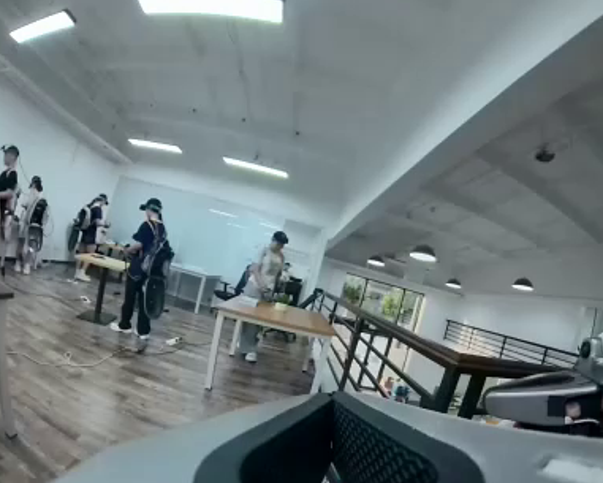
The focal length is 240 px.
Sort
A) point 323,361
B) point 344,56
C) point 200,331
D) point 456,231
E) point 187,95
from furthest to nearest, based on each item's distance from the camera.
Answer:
1. point 456,231
2. point 187,95
3. point 200,331
4. point 344,56
5. point 323,361

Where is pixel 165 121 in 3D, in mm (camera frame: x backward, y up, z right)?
(-4807, 2667, -3003)

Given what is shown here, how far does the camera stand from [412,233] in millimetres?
6772

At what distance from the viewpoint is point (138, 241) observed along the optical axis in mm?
2479

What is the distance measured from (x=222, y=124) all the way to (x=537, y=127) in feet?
17.65

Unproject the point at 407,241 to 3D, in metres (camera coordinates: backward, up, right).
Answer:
(-6.956, 0.048, 3.266)

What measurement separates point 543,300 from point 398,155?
6.33 m

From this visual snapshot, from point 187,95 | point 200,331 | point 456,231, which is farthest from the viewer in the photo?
point 456,231

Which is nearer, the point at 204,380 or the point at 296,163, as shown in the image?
the point at 204,380

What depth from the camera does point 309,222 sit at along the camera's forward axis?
561.3cm

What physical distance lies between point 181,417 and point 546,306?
779.2 cm

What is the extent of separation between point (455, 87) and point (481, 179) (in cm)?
316.7

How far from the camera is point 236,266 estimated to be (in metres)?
5.39

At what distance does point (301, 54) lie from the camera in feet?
9.21

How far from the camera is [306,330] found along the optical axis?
1886mm

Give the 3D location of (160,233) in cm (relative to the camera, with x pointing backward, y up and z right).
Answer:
(-258.4, 11.6, -159.8)

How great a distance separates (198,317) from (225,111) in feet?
12.83

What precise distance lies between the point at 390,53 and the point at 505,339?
7.38m

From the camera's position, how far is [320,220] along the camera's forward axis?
561.6 cm

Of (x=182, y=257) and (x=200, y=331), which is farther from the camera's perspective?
(x=182, y=257)

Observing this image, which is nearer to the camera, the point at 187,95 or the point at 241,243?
the point at 187,95

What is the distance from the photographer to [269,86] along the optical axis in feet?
11.62

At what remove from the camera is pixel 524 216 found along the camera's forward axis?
3.85 metres
